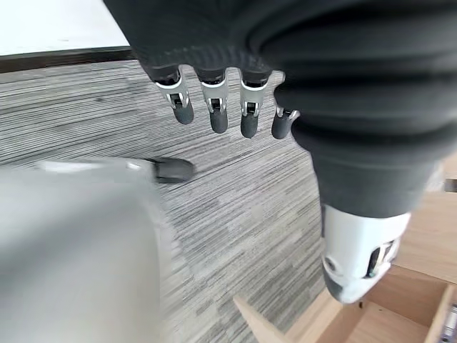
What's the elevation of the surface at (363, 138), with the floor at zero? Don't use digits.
five hundred seventy-seven millimetres
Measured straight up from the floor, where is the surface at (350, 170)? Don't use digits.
five hundred seventy-four millimetres
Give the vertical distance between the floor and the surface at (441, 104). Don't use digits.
five hundred eighty-nine millimetres
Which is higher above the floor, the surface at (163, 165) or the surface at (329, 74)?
the surface at (329, 74)
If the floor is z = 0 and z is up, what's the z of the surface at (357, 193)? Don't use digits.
five hundred seventy-five millimetres
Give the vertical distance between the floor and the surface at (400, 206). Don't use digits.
five hundred eighty-two millimetres
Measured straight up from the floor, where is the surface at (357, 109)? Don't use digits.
five hundred seventy-seven millimetres
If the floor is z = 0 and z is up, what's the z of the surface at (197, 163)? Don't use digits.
zero millimetres
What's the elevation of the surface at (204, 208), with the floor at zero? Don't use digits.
zero millimetres
